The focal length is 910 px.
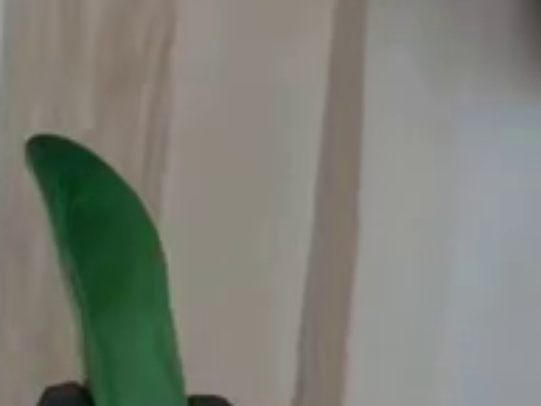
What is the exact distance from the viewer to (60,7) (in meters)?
0.237

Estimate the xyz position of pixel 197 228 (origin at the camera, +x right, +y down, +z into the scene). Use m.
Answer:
(-0.021, 0.007, 0.256)

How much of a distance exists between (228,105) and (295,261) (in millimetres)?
49

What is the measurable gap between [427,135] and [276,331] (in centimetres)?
7.0

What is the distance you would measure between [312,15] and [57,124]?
7.6 cm

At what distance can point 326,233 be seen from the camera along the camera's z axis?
26.9cm

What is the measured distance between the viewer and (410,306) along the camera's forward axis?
0.920ft

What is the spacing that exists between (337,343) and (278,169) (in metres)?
0.054

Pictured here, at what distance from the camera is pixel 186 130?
0.252 m

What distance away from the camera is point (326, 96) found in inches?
10.42

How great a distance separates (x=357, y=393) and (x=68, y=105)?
120 millimetres

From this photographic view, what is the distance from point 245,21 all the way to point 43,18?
0.179ft

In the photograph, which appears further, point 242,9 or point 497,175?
point 497,175

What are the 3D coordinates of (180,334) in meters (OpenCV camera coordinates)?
(-0.026, 0.037, 0.257)

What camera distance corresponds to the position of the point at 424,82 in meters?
0.274

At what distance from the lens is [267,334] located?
26.6cm

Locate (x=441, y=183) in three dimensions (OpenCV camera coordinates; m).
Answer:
(0.047, -0.005, 0.279)

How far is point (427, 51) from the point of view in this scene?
0.274 m

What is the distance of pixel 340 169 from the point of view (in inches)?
10.57

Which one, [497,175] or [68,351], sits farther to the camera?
[497,175]
